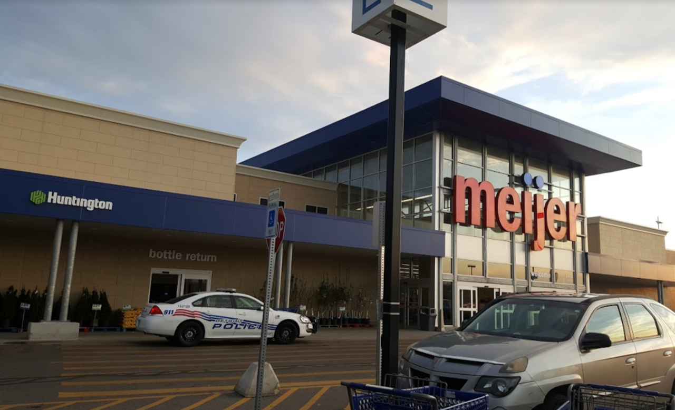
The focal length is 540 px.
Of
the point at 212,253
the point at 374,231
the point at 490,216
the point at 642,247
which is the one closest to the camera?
the point at 374,231

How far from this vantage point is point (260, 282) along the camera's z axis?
80.2 ft

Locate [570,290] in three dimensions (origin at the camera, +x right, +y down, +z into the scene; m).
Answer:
(13.54, 4.95, 31.27)

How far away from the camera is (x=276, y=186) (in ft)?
93.8

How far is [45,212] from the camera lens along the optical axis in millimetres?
15875

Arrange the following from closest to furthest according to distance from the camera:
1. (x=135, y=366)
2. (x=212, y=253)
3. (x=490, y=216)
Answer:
1. (x=135, y=366)
2. (x=212, y=253)
3. (x=490, y=216)

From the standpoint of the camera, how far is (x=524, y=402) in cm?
536

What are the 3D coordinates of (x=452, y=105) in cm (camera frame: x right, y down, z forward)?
(511, -443, 2384)

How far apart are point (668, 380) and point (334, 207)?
80.4ft

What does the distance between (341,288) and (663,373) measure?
63.1 ft

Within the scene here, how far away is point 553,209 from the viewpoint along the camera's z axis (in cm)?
3006

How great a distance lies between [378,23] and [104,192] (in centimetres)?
1177

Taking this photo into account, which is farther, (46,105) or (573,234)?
(573,234)

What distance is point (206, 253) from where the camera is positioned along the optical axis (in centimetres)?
2306

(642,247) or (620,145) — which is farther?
(642,247)

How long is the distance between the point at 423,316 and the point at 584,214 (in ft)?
42.5

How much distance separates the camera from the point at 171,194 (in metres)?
17.9

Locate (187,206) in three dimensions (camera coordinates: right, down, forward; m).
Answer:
(-5.07, 0.04, 18.16)

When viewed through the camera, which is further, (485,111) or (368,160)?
(368,160)

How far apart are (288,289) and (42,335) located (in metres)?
8.50

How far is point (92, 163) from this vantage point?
821 inches

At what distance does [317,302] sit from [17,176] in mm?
13809

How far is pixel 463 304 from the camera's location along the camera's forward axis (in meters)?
26.4
